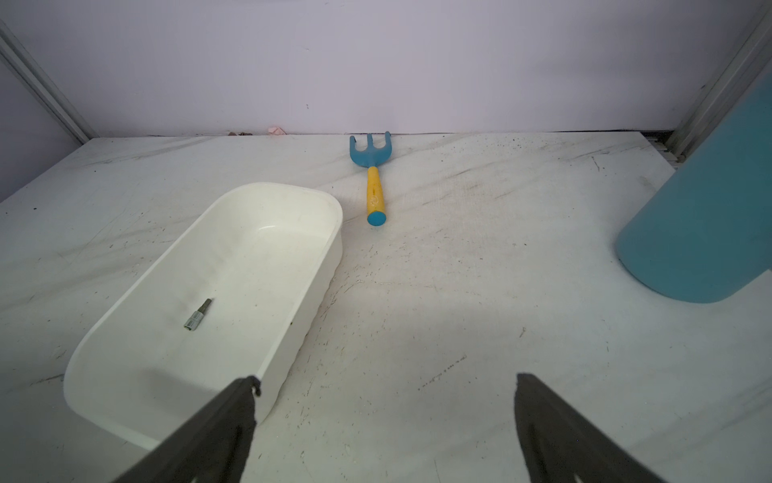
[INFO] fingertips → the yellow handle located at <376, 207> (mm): 278
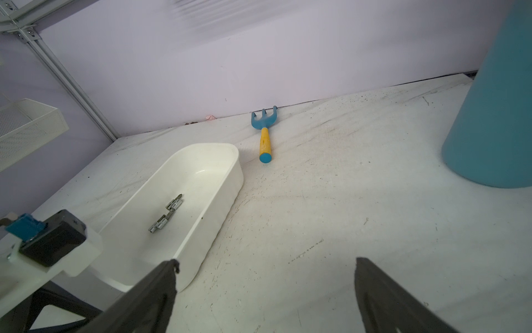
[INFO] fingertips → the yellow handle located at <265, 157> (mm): 292
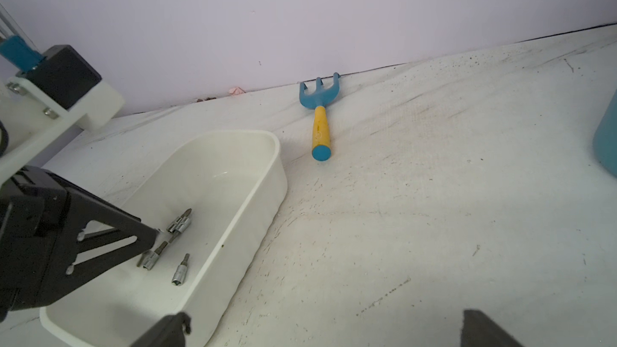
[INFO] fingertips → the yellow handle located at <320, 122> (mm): 336
